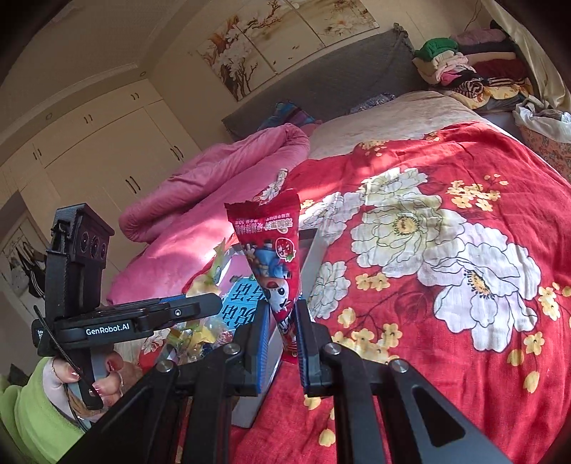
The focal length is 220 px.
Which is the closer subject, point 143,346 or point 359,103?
point 143,346

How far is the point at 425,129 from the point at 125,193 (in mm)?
2638

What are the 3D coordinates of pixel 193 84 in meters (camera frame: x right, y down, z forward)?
(-1.163, -2.141, 2.054)

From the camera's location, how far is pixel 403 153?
43.9 cm

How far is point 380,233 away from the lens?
11.64 inches

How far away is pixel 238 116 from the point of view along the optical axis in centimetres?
209.9

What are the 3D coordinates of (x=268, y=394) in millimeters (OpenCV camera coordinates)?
(-17, 161, 205)

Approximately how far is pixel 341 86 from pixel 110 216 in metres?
2.60

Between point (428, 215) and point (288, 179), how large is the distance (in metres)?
0.52

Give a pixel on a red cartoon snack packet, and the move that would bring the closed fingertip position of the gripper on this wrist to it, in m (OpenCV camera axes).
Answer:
(273, 250), offset (-0.005, -0.036, -0.034)

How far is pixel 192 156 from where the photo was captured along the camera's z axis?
267.1cm

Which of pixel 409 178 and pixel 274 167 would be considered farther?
pixel 274 167

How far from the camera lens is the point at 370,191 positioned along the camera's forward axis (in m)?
0.40

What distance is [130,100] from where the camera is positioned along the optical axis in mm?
1877

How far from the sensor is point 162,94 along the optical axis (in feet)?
7.37

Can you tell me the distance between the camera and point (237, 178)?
2.684 ft

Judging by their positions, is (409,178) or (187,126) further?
(187,126)

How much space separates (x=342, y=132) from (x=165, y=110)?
275.5 cm
